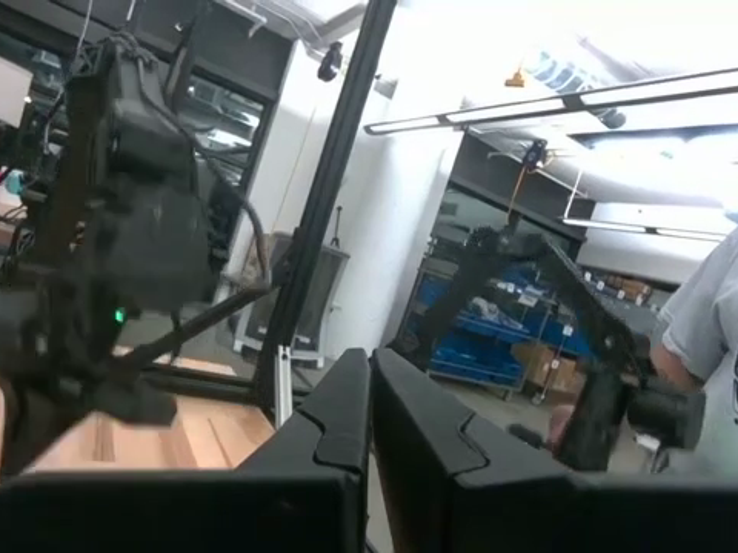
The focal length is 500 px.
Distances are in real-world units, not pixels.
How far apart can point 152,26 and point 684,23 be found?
3.384 m

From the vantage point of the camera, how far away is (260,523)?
0.114 feet

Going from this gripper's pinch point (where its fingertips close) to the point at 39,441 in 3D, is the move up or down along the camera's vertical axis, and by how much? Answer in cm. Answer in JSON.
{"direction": "down", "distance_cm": 9.3}

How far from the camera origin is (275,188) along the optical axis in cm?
442.7

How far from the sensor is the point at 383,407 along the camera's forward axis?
90mm

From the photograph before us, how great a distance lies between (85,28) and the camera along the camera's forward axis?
11.182 ft

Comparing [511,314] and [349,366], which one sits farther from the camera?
[511,314]

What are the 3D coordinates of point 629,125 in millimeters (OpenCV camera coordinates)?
(1841, -1074, 3657)

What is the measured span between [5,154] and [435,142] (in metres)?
3.021

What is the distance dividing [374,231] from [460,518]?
13.497 feet

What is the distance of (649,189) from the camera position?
4.741 metres

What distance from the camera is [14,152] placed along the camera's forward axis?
1985 millimetres

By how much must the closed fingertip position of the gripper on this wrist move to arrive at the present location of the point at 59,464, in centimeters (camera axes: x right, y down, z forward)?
(-30.5, 16.4, 35.1)

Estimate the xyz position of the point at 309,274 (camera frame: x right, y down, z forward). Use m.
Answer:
(-0.094, -0.003, 0.780)

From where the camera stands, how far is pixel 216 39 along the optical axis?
14.087ft

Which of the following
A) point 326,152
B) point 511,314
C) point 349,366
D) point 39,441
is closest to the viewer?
point 349,366

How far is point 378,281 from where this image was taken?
13.571ft

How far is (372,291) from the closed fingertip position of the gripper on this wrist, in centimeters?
402.5

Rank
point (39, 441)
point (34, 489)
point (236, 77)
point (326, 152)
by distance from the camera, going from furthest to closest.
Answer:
point (236, 77) → point (326, 152) → point (39, 441) → point (34, 489)

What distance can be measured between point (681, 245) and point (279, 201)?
362.9cm

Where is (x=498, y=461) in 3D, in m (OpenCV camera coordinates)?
(0.016, 0.023, 0.061)

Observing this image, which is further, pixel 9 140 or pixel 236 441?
pixel 9 140

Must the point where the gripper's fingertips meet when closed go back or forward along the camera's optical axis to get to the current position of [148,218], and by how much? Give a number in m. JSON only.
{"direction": "forward", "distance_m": 0.183}

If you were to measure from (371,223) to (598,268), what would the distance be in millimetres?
2457

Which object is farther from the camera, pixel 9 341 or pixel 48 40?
pixel 48 40

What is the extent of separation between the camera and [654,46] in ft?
9.833

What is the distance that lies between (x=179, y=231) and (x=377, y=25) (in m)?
0.598
